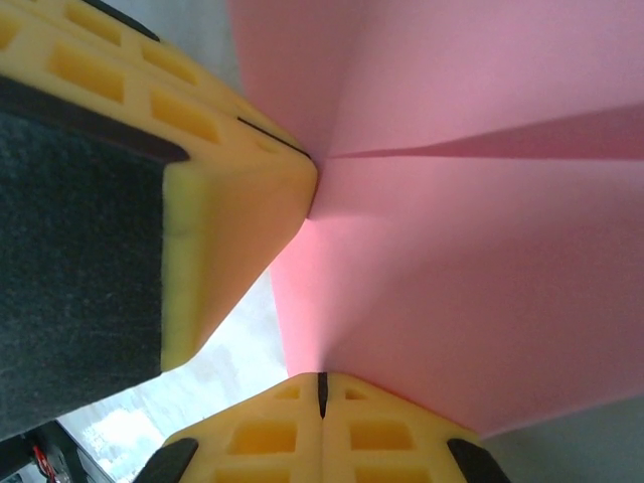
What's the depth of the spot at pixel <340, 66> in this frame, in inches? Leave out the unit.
2.6
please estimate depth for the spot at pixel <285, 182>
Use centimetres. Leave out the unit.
6.3
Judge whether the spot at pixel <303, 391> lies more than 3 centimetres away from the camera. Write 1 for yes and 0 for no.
1
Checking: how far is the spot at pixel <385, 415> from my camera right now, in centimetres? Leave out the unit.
7.1
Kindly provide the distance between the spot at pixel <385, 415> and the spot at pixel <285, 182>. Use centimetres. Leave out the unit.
4.5
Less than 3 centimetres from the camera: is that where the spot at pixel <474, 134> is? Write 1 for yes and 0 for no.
0
